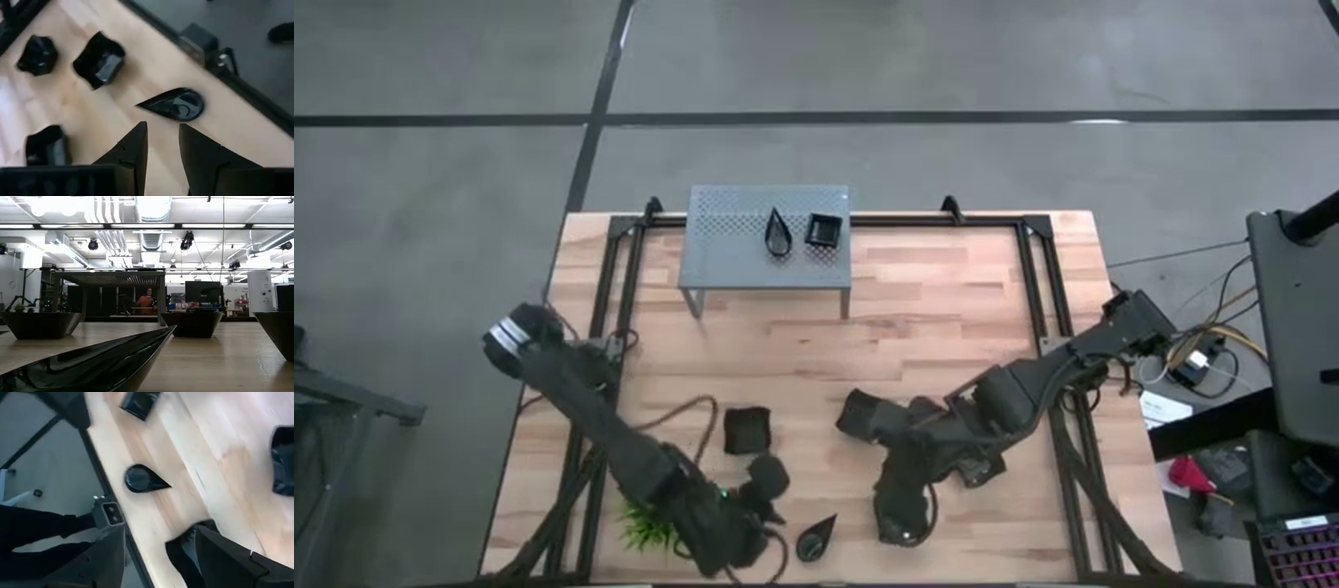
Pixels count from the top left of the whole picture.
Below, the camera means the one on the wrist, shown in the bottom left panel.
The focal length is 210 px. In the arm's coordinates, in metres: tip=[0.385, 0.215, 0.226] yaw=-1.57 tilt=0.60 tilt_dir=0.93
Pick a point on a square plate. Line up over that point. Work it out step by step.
Square plate: pixel (181, 557)
Going straight down, the gripper lands at: (226, 512)
Error right in the image ≈ -0.060 m
Error up in the image ≈ -0.067 m
Image right, in the arm's axes = (cos(yaw), sin(yaw)) = (cos(-1.57), sin(-1.57)) = (0.001, -1.000)
Image up, in the arm's axes = (-sin(yaw), cos(yaw)) = (1.000, 0.001)
Move = error right × image right + error up × image up = -0.060 × (0.001, -1.000) + (-0.067) × (1.000, 0.001) = (-0.067, 0.060) m
Target = tip + move = (0.385, 0.215) + (-0.067, 0.060) = (0.318, 0.275) m
Distance to move = √((-0.067)² + 0.060²) = 0.090 m
Lined up already (within 0.02 m)? 0.090 ≥ 0.02, so no
